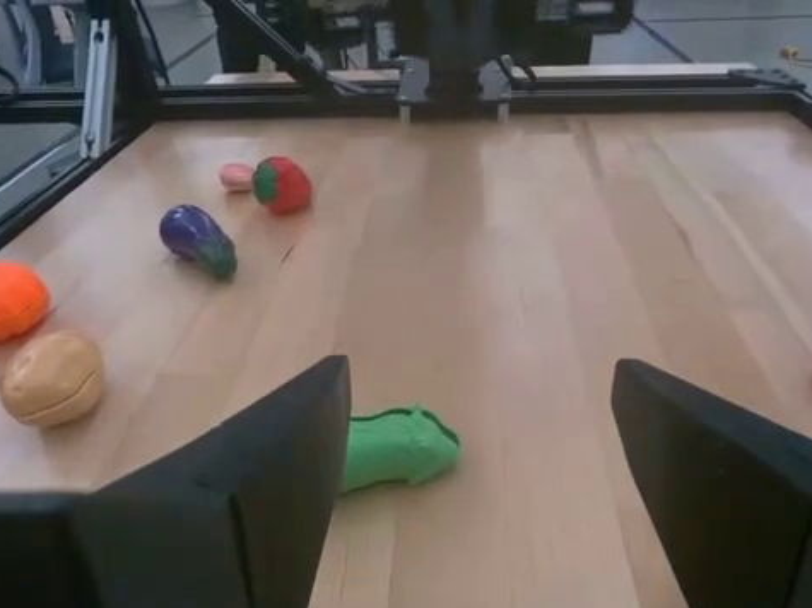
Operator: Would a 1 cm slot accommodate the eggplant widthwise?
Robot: no
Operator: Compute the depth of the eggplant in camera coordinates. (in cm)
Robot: 38.1 cm
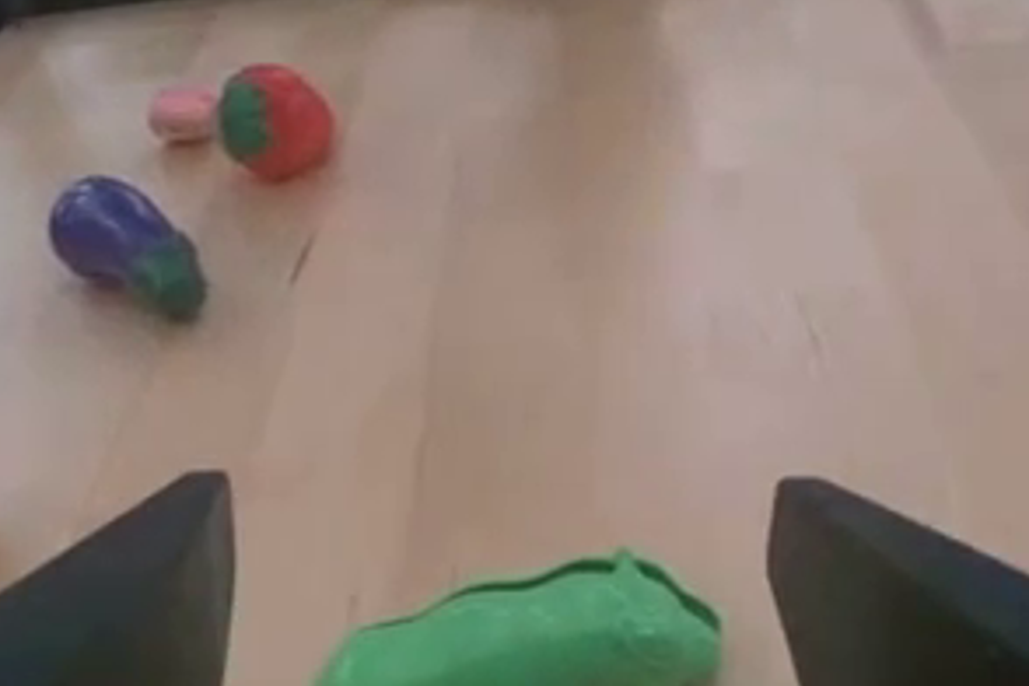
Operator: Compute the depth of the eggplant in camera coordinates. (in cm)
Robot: 39.3 cm
